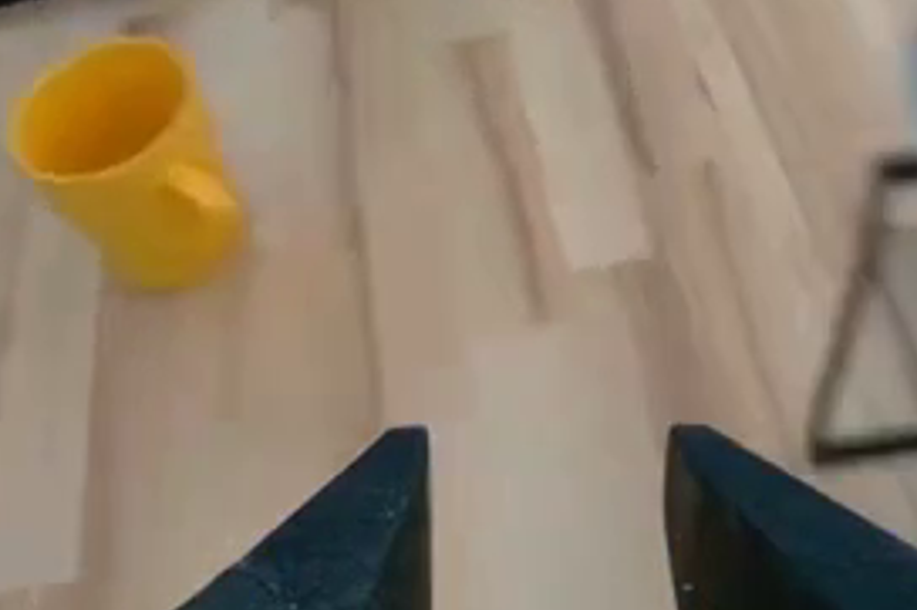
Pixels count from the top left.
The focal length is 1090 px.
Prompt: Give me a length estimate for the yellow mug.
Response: 12 cm.

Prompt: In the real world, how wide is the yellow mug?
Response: 8 cm.

